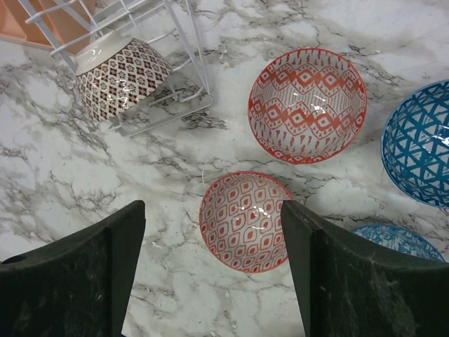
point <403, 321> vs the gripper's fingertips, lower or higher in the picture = Lower.
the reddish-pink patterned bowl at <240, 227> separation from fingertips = 223 mm.
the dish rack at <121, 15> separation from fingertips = 379 mm.
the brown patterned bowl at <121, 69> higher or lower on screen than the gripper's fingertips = Higher.
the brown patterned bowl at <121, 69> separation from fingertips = 197 mm.
